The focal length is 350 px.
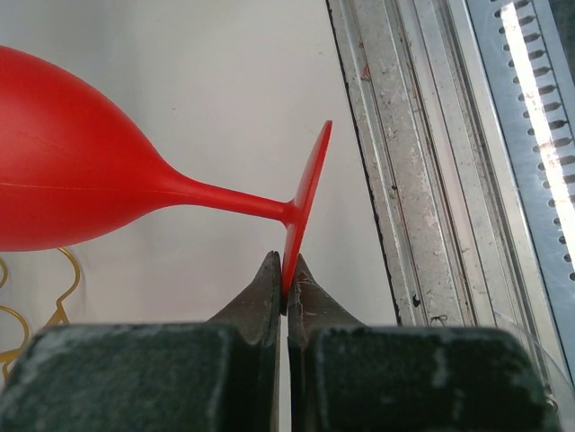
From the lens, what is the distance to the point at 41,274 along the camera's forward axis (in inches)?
18.63

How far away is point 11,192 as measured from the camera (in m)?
0.105

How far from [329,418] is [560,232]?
23.2cm

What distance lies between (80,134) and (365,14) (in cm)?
23.2

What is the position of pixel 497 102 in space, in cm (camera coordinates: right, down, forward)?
(13.1, -7.2, 21.9)

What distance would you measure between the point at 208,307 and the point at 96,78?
1.027 feet

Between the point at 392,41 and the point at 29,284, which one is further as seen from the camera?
the point at 29,284

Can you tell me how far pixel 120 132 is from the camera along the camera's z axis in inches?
4.76

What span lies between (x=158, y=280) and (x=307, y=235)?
179 mm

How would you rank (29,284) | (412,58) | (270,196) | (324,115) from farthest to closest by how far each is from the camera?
(29,284)
(270,196)
(324,115)
(412,58)

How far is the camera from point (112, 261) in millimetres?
400

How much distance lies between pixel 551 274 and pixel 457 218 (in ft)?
0.199

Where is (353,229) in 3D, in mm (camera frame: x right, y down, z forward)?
(48, 10, 264)

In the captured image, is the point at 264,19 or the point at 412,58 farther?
the point at 264,19

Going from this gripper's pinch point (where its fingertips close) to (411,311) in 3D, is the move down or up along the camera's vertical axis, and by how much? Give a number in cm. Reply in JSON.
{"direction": "down", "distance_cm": 4.8}

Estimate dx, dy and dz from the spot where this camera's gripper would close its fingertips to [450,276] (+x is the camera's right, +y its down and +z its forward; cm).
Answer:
(10.9, 2.1, 8.2)

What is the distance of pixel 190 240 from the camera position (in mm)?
343

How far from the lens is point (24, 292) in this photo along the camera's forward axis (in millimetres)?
493

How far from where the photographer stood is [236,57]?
0.320 m

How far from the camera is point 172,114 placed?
14.13 inches

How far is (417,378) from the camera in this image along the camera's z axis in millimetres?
31

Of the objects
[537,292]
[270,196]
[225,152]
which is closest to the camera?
[537,292]

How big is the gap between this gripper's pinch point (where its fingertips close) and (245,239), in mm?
167

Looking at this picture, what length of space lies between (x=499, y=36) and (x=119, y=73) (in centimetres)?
38.0

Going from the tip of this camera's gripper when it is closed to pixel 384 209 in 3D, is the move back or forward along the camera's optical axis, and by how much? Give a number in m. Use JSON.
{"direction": "forward", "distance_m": 0.104}

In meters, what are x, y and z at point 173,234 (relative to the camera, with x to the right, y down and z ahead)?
(-0.118, 0.018, 0.354)

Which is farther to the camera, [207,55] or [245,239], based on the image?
[207,55]
